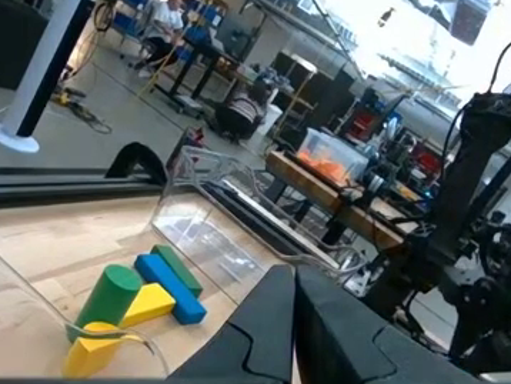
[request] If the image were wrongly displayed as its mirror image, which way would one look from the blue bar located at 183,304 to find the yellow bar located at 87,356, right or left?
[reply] right
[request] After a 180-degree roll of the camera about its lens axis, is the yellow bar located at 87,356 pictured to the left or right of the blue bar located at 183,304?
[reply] right
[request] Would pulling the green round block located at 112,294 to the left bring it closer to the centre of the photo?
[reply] no
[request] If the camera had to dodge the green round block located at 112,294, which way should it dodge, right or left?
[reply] right
